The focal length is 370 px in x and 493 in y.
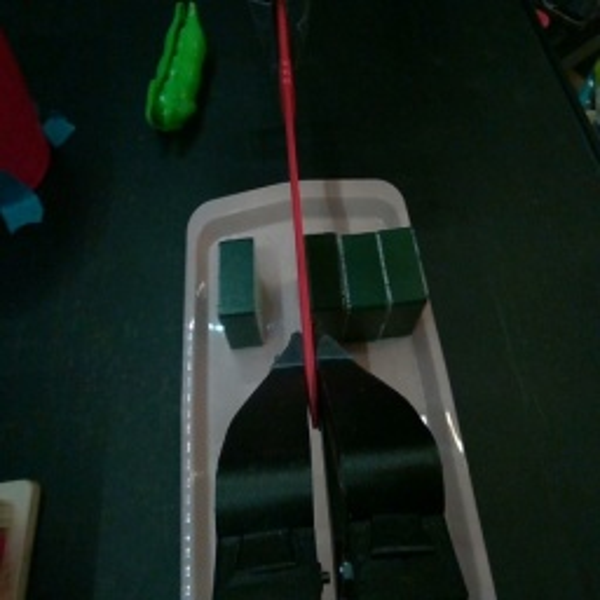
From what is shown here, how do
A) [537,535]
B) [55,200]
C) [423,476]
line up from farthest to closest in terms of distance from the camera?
1. [55,200]
2. [537,535]
3. [423,476]

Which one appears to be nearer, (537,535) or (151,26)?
(537,535)

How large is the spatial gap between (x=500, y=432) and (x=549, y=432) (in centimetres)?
3.0

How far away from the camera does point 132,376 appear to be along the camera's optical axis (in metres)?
0.23

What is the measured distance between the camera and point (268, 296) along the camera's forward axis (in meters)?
0.25

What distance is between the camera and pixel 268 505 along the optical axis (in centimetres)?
7.1

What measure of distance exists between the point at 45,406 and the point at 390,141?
28.4 cm

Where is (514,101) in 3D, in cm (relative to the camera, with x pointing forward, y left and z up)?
(30.8, -18.1, 12.8)

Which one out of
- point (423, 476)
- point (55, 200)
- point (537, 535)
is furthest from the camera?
point (55, 200)

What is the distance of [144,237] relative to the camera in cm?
27.1

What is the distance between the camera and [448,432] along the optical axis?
0.21 metres

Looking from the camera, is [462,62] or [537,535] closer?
[537,535]

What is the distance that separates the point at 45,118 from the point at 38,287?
0.437 feet

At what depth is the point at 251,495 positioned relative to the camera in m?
0.07

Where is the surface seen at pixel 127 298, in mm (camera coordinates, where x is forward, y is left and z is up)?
(253, 120, 2)

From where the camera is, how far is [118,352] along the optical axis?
0.24 m

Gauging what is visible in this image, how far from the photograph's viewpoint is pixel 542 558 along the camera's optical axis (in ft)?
0.66

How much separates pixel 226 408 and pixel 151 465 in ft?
0.16

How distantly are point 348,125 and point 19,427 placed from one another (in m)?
0.28

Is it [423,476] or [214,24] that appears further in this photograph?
[214,24]

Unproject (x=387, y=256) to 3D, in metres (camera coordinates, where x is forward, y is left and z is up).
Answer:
(0.217, -0.051, 0.020)

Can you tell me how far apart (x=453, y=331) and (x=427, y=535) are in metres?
0.18

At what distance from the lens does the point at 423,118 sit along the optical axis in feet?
1.00
